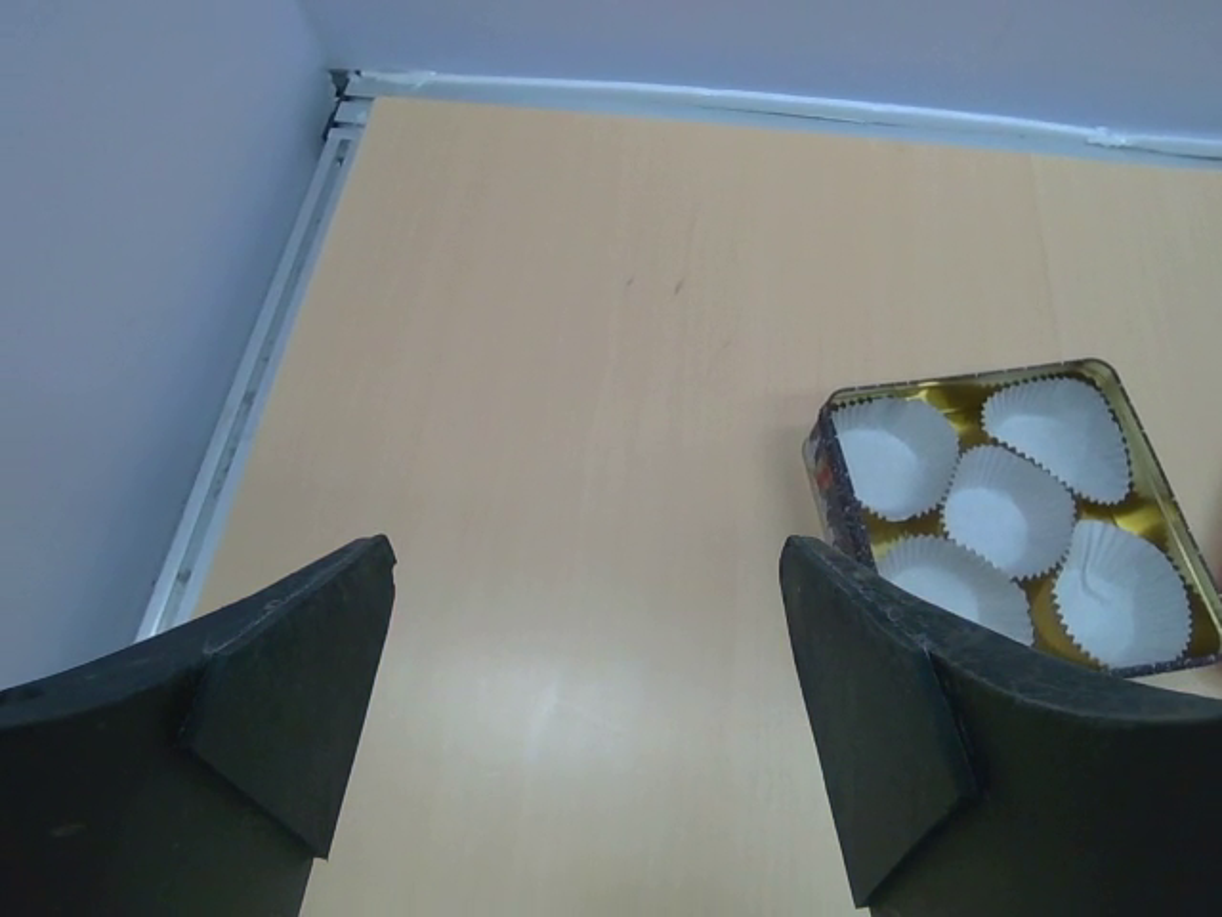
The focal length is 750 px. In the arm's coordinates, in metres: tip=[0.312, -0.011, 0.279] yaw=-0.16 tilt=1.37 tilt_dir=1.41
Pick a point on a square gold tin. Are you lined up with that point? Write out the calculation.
Square gold tin: at (1148, 514)
Spot straight below the gripper: (607, 736)
Error right in the picture ≈ 0.293 m
Error up in the picture ≈ 0.106 m
Picture right, in the arm's axes = (cos(yaw), sin(yaw)) = (cos(-0.16), sin(-0.16)) = (0.987, -0.159)
Picture up, in the arm's axes = (-sin(yaw), cos(yaw)) = (0.159, 0.987)
Move = error right × picture right + error up × picture up = 0.293 × (0.987, -0.159) + 0.106 × (0.159, 0.987) = (0.306, 0.058) m
New position = tip + move = (0.312, -0.011) + (0.306, 0.058) = (0.618, 0.047) m
Distance to move = √(0.306² + 0.058²) = 0.311 m
Lined up (within 0.02 m)? 0.311 ≥ 0.02, so no
